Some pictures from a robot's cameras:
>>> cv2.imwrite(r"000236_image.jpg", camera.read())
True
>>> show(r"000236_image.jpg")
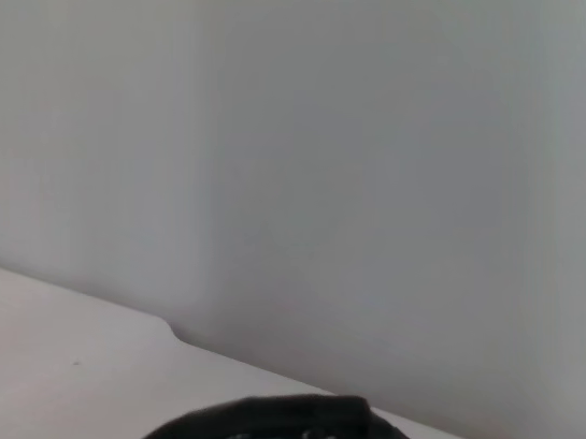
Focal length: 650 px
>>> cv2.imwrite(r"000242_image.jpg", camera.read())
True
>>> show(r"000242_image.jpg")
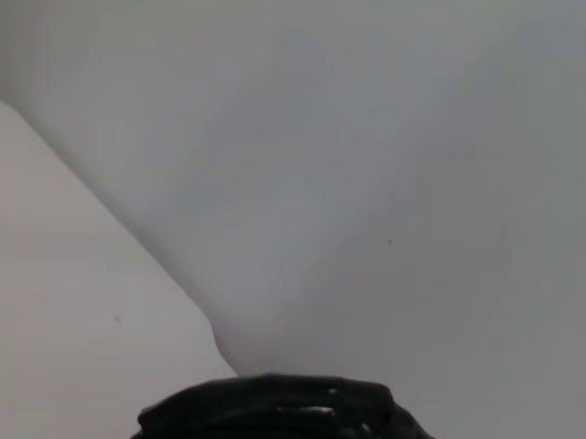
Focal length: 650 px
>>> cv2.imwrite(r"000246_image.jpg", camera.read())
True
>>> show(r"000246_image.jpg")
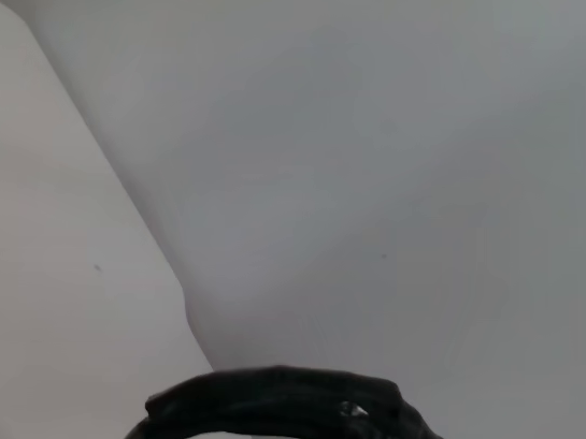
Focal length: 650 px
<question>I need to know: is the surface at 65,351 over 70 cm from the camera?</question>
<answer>no</answer>
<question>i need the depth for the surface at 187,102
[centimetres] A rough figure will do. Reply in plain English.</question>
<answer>Approximately 61 cm.</answer>
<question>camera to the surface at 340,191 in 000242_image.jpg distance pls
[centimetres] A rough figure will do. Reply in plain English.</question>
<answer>52 cm, roughly.</answer>
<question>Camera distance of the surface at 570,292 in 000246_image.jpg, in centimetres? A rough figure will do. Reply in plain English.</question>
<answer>It's roughly 43 cm from the lens.</answer>
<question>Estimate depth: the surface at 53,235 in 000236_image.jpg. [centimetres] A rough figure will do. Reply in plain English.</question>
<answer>The camera is 71 cm from the surface at 53,235 in 000236_image.jpg.</answer>
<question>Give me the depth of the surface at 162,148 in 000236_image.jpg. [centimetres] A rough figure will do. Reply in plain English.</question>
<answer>Estimated at 58 cm.</answer>
